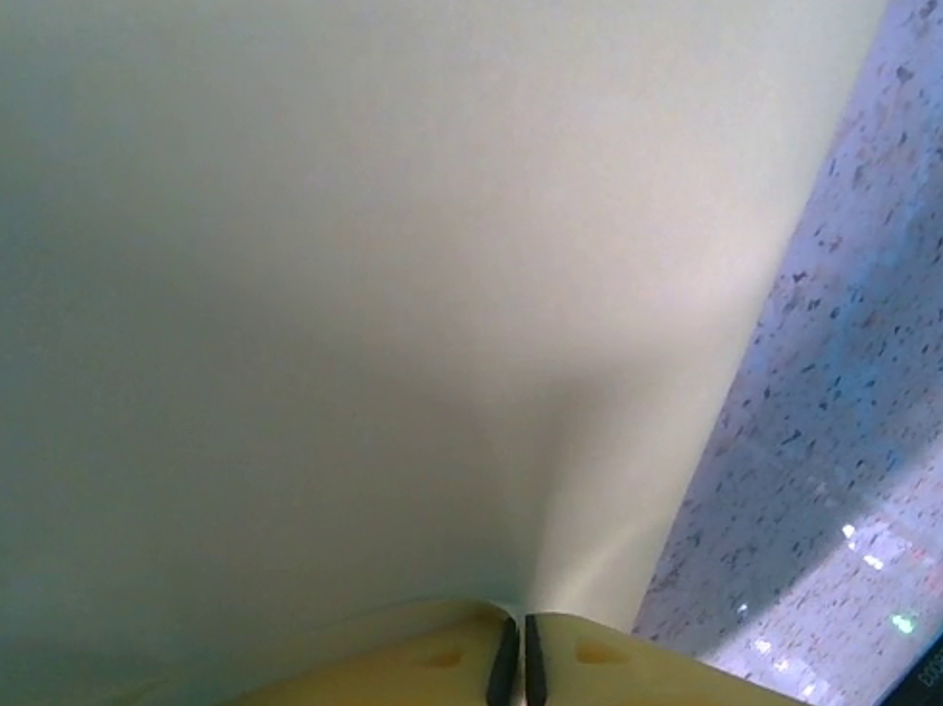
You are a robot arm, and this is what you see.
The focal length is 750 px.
Operator: Need the left-right offset of the sheet at pixel (314, 256) wrt the fingertips. (Unit: centimetres) Reply in plain English.
Robot: I'd say 1.4 centimetres left.
Operator: From the hand camera, give the sheet at pixel (314, 256)'s vertical offset from the gripper centerline. (Unit: centimetres) Reply in plain English.
Robot: Should be 5.6 centimetres up.
Operator: Tell me the distance from the camera to the sheet at pixel (314, 256). (Unit: centimetres) Reply in plain English.
Robot: Looks like 5.3 centimetres.
